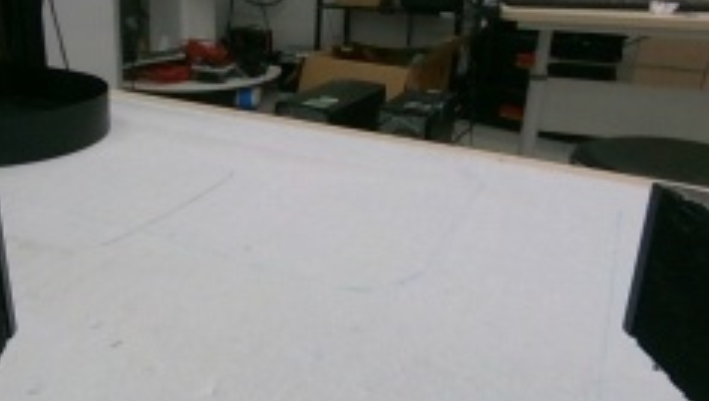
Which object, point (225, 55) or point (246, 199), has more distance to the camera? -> point (225, 55)
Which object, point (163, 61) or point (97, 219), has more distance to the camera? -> point (163, 61)
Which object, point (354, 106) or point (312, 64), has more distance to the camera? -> point (312, 64)
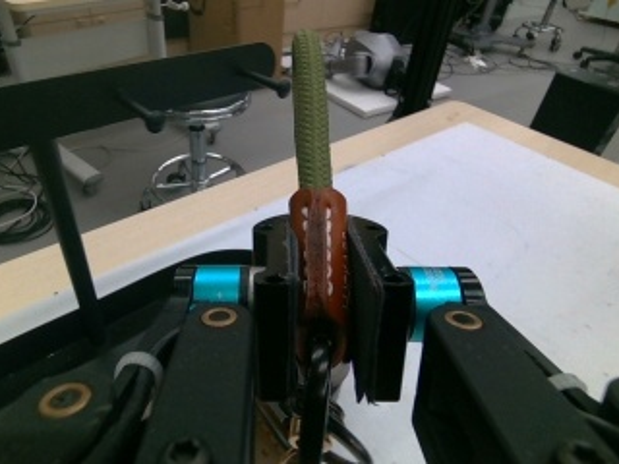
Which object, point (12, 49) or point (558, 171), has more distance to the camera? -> point (12, 49)
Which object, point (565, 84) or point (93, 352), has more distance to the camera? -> point (565, 84)
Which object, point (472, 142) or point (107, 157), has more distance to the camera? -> point (107, 157)
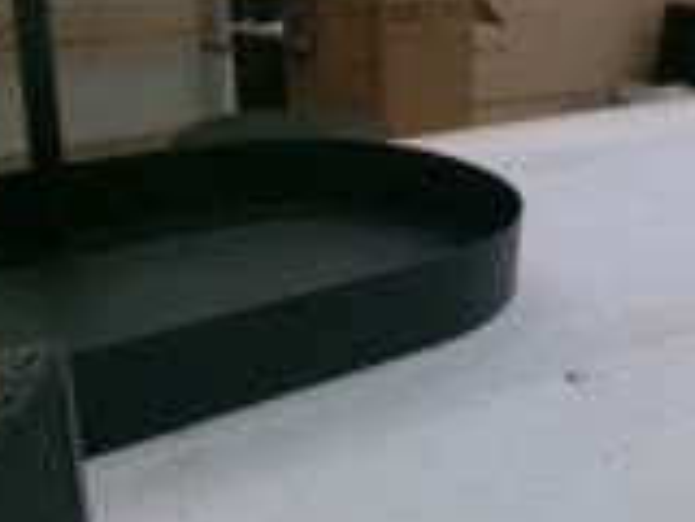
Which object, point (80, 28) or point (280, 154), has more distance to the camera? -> point (80, 28)
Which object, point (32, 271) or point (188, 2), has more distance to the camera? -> point (188, 2)
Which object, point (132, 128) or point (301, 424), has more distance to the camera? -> point (132, 128)
